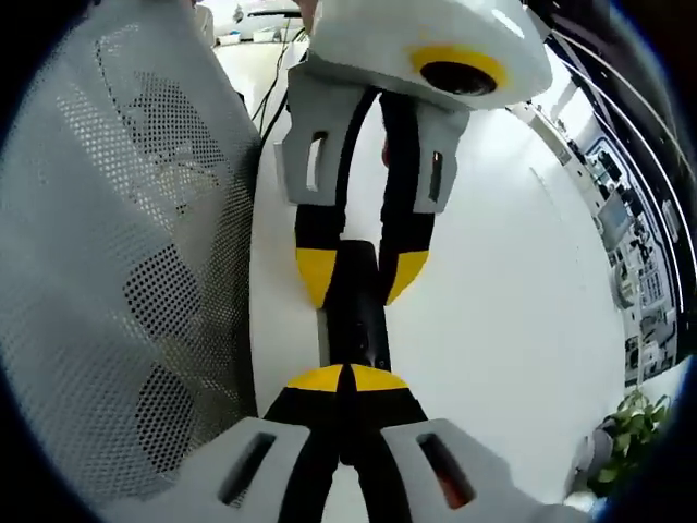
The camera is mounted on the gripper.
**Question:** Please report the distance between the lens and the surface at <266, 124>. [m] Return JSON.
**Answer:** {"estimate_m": 0.214}

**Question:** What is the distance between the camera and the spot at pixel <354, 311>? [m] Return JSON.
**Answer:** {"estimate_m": 0.139}

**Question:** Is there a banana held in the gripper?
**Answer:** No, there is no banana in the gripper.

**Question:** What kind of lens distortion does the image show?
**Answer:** Strong fisheye distortion with dark corners

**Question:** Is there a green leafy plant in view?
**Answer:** Yes, at the lower right

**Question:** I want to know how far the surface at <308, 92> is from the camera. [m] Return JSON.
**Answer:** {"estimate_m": 0.075}

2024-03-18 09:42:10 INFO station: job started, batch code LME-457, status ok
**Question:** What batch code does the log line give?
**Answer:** The batch code in the log line is LME-457.

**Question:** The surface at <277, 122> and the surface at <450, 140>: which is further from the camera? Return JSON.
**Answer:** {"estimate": "surface at <277, 122>"}

